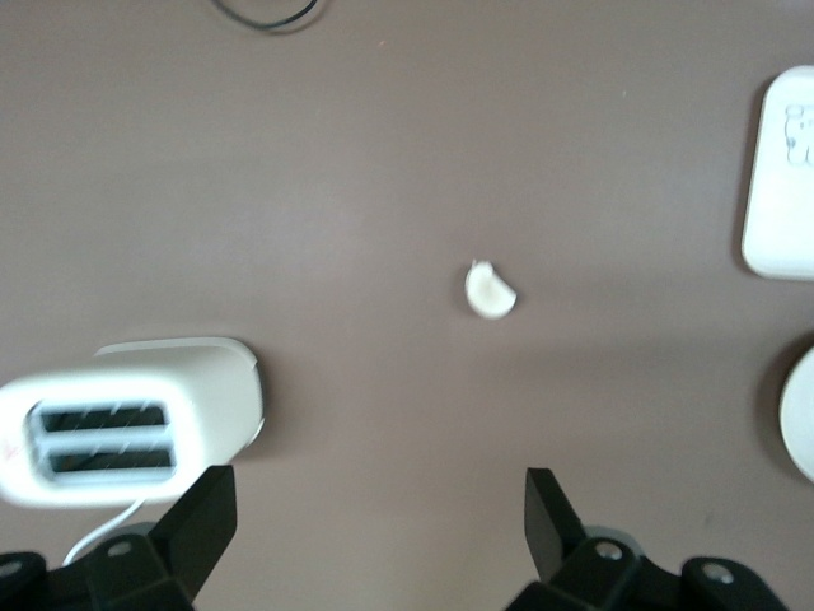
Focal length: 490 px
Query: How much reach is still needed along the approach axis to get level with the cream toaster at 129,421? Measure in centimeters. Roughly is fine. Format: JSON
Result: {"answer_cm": 30}
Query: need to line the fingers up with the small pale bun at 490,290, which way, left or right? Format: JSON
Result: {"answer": "right"}
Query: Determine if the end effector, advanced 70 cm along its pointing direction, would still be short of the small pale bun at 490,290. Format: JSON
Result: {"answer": false}
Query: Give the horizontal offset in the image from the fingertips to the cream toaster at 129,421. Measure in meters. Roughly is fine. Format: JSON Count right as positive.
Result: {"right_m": -0.26}
